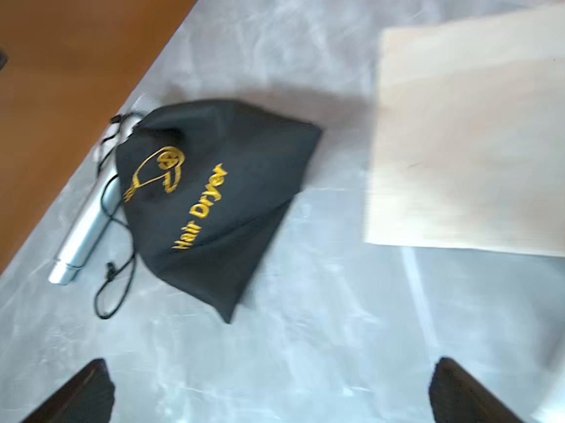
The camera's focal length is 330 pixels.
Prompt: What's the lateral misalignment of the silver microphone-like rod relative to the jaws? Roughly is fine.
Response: Left 21 cm.

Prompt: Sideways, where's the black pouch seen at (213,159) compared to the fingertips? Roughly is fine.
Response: Left 5 cm.

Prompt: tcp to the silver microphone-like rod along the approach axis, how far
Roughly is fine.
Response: 26 cm.

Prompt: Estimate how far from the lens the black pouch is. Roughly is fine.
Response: 28 cm.

